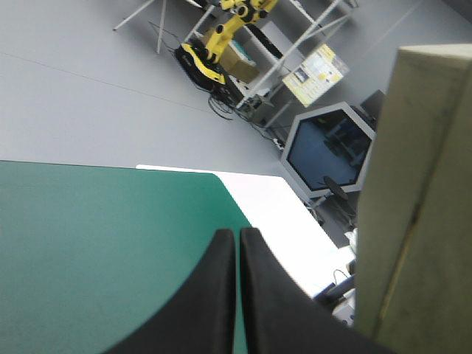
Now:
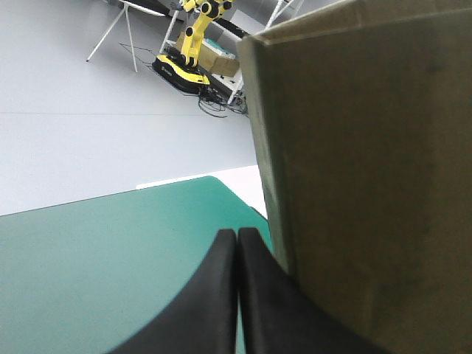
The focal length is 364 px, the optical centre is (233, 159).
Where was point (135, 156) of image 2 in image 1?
[136, 135]
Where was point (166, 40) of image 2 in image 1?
[194, 31]
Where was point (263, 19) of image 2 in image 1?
[293, 37]
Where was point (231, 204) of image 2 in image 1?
[226, 208]
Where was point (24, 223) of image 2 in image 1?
[30, 173]
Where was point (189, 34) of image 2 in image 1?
[219, 31]
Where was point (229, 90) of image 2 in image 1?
[241, 95]
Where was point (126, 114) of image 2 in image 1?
[137, 92]
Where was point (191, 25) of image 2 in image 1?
[223, 23]
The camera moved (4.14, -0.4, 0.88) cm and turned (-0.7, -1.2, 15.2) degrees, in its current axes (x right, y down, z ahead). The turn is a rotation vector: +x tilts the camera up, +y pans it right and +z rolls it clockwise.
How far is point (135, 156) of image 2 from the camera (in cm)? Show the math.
Same point in image 1: (136, 135)
Lens distortion: small
Without the rotation = (136, 135) rotated by (0.7, 1.2, -15.2) degrees = (141, 156)
Parallax in x = 141 - 135 = 6 px, too small to triangulate
Depth ≈ 292.3 cm
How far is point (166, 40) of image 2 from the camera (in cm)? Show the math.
Same point in image 1: (194, 31)
Lens distortion: small
Without the rotation = (194, 31) rotated by (0.7, 1.2, -15.2) degrees = (169, 40)
Parallax in x = 169 - 166 = 3 px, too small to triangulate
Depth ≈ 542.5 cm
